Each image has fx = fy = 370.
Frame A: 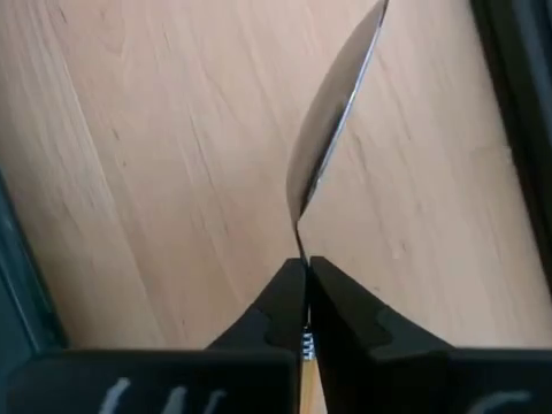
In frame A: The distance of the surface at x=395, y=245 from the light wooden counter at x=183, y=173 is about 0.080 m.
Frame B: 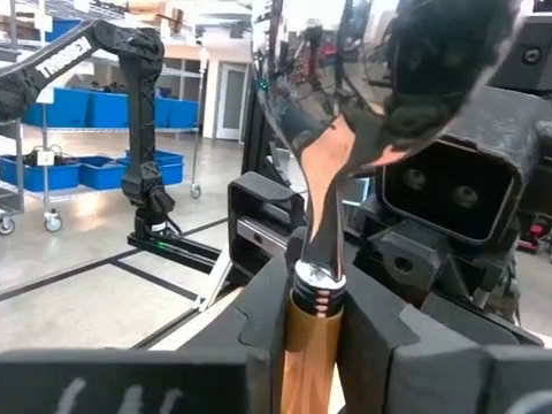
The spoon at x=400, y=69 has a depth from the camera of 0.067 m.
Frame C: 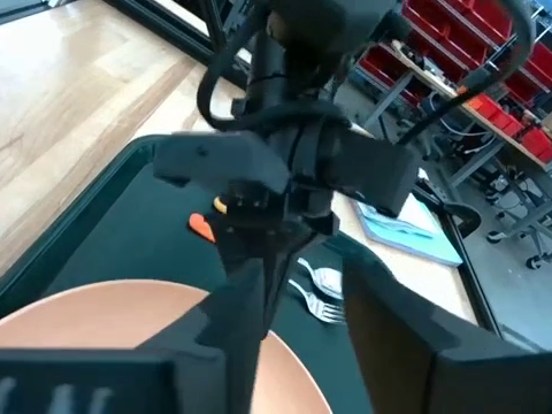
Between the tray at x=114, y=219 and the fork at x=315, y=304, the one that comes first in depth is the tray.
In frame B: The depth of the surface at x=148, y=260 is 2.559 m.
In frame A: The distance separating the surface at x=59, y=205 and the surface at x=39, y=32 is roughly 0.058 m.
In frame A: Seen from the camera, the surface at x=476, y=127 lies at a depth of 0.140 m.
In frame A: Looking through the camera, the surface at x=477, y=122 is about 0.140 m away.
